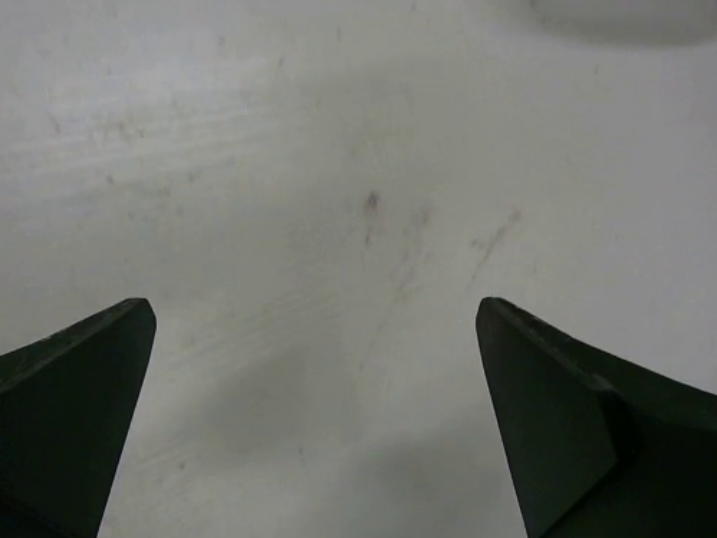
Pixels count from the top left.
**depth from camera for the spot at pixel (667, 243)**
about 41 cm

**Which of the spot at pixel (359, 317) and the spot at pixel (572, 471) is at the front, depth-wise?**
the spot at pixel (572, 471)

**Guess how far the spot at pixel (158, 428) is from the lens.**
about 21 cm

